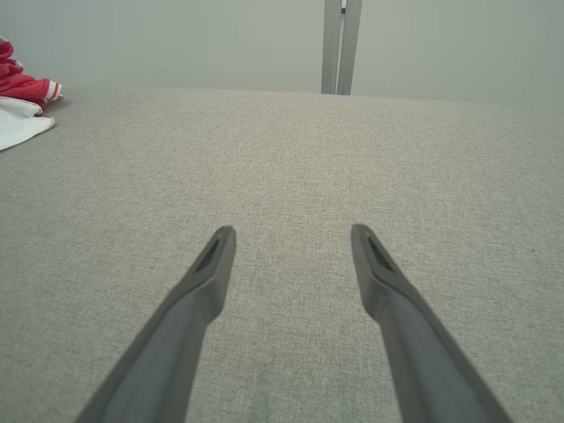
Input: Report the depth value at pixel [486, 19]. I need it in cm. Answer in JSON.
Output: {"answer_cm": 57.3}
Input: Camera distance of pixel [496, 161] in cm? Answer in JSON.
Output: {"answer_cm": 30.2}
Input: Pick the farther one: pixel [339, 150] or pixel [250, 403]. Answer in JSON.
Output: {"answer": "pixel [339, 150]"}
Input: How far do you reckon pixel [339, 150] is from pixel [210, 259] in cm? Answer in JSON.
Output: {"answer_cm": 25.8}
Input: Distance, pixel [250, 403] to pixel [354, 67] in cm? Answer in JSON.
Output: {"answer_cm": 72.3}
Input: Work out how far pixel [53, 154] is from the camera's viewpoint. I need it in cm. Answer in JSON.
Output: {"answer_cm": 33.7}
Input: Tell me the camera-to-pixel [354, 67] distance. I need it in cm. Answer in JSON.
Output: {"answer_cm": 69.3}
